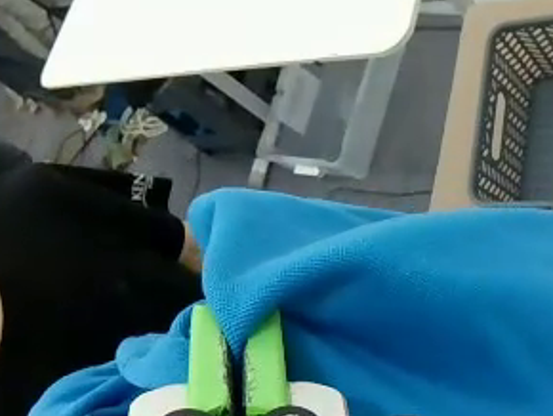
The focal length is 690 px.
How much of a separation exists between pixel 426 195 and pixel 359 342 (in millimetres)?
1862

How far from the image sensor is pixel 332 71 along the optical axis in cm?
234.1

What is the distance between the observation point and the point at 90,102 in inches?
129.75

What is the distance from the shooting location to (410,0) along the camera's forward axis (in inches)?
40.60

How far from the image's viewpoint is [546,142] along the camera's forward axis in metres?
0.801

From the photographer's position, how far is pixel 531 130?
0.819 m

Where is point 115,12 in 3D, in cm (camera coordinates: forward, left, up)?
(164.8, 40.3, 48.3)

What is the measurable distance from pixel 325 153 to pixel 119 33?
0.876 metres

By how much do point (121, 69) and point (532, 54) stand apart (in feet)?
3.296

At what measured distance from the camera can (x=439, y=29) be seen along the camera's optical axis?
7.002 feet

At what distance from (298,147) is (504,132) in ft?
5.154

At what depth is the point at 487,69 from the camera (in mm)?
752

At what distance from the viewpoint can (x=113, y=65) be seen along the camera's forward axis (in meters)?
1.555

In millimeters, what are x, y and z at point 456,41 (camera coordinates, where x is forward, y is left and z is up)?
(2077, -566, 517)

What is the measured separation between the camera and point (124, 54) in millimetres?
1539

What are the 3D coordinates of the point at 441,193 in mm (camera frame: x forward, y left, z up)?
(881, -213, 17)
